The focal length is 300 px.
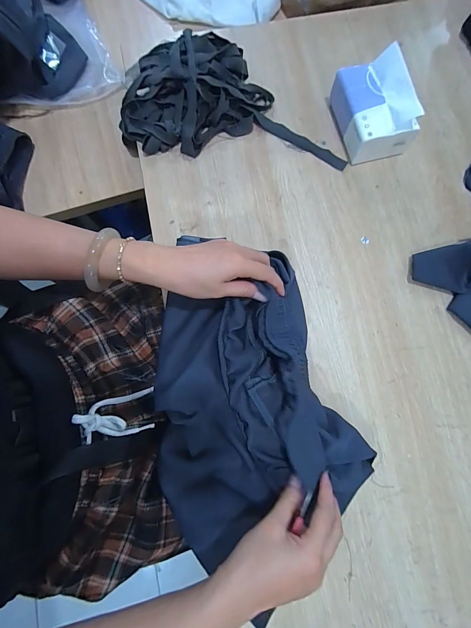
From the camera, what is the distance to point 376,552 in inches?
14.53

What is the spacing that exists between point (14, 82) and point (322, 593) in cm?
83.6

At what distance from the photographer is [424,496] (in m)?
0.381

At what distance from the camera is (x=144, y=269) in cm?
30.7

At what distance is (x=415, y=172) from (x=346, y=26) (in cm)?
27.9

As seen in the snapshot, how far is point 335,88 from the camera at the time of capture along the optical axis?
424mm

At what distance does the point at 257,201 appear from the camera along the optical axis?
0.441m

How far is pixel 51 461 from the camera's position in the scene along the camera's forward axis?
0.951 feet

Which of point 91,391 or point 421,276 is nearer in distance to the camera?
point 91,391

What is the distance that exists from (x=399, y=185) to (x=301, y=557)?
0.486 metres

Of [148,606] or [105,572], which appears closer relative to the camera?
[148,606]

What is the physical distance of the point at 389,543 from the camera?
1.219 feet

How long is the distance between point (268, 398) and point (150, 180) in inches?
13.84

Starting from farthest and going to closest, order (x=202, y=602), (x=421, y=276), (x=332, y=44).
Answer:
(x=332, y=44) → (x=421, y=276) → (x=202, y=602)

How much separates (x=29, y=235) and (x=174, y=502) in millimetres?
337

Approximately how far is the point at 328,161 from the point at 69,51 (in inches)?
19.01

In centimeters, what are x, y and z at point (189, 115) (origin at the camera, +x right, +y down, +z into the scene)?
(-6.6, -28.8, 42.9)

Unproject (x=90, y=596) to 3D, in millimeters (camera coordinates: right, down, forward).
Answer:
(-170, 329, 367)

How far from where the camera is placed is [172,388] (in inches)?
14.37

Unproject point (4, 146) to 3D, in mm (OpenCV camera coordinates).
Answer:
(-352, -256, 460)

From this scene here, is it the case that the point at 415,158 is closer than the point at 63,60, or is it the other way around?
the point at 415,158

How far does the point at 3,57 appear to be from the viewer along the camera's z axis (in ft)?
1.380

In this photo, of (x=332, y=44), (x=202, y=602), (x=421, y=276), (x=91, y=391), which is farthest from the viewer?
(x=332, y=44)
